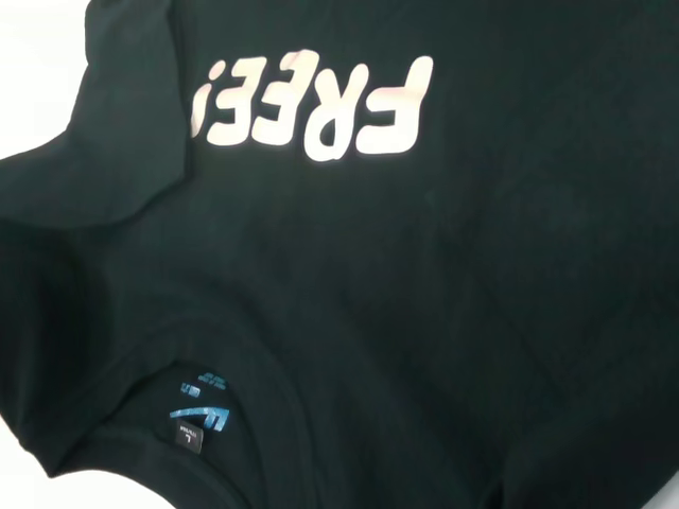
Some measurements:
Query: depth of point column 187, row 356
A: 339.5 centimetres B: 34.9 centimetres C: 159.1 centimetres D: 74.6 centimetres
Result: B
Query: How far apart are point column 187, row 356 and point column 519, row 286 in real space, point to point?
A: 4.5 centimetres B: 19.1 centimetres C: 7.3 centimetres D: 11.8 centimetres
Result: B
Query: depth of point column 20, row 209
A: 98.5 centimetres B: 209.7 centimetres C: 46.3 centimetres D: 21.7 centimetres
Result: C
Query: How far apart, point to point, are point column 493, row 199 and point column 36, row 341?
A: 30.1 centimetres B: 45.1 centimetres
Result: A
